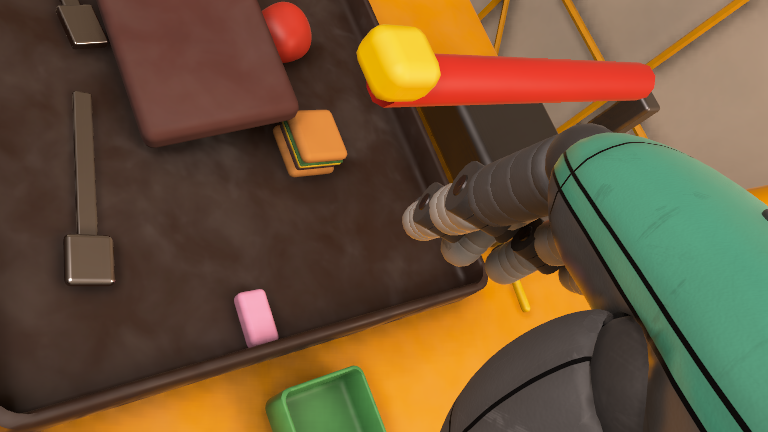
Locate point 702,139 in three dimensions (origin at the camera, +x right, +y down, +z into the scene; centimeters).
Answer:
(69.2, -16.6, 145.4)

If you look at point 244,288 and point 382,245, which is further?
point 382,245

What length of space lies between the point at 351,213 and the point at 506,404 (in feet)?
1.562

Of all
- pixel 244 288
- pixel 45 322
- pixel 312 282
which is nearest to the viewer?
pixel 45 322

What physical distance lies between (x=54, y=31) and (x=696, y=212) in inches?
19.72

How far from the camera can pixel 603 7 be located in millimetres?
1587

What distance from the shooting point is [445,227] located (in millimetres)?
198

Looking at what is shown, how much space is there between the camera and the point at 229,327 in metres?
0.465

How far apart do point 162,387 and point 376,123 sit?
33.1 centimetres

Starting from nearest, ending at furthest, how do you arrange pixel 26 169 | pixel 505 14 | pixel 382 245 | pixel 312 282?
pixel 26 169 → pixel 312 282 → pixel 382 245 → pixel 505 14

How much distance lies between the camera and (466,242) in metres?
0.221

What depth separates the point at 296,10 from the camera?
0.582 metres

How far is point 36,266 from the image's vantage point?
41.1cm

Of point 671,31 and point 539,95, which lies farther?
point 671,31

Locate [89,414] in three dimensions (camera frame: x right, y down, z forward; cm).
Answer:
(-17.2, 11.6, 39.0)

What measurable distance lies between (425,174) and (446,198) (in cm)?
44.7

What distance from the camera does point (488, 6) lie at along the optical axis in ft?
5.902

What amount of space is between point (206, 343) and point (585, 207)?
1.244 feet

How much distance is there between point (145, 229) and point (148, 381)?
11.5cm

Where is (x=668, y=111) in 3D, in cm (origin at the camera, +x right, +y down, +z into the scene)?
(63.9, -23.5, 150.2)

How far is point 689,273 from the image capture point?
91 mm

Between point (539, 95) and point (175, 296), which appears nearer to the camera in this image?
point (175, 296)

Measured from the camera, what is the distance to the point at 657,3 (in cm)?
149.0
